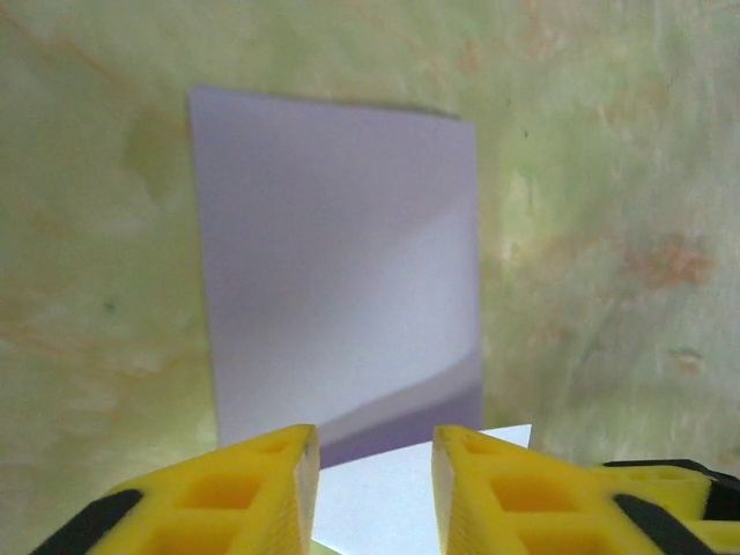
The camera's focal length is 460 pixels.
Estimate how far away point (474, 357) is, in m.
0.177
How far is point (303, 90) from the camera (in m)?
0.124
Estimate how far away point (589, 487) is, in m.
0.065
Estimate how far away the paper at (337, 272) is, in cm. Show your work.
True span ≈ 10.6 cm
Edges: (332, 105), (343, 461)
Span in pixels = √((343 − 332)² + (461 − 105)²) = 356 px
Depth = focal length × true span ÷ span in pixels = 460 × 10.6 ÷ 356 = 13.7 cm
